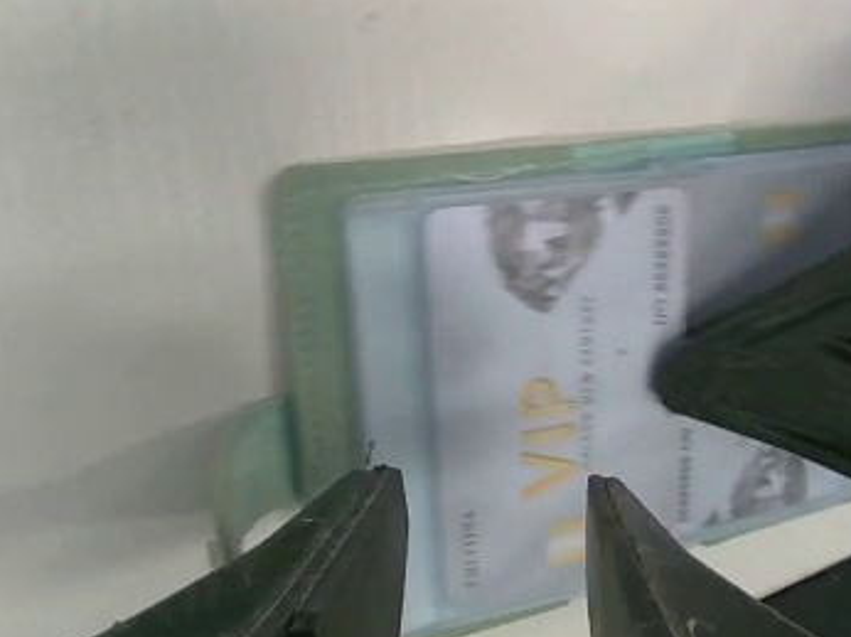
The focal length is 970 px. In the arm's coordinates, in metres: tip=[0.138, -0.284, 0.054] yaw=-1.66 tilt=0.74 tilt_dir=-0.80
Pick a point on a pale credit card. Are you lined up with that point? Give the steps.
Pale credit card: pixel (554, 296)
Going straight down, the gripper lands at: (393, 405)
Gap right in the picture: about 0.035 m
Gap up in the picture: about 0.017 m
Picture right, in the arm's axes = (cos(yaw), sin(yaw)) = (cos(-1.66), sin(-1.66)) = (-0.089, -0.996)
Picture up, in the arm's axes = (-sin(yaw), cos(yaw)) = (0.996, -0.089)
Move = gap right * picture right + gap up * picture up = 0.035 * (-0.089, -0.996) + 0.017 * (0.996, -0.089) = (0.014, -0.036) m
New position = tip + move = (0.138, -0.284) + (0.014, -0.036) = (0.152, -0.320) m
Distance to move = sqrt(0.014^2 + (-0.036)^2) = 0.039 m
Lined up (within 0.02 m)? 0.039 >= 0.02, so no
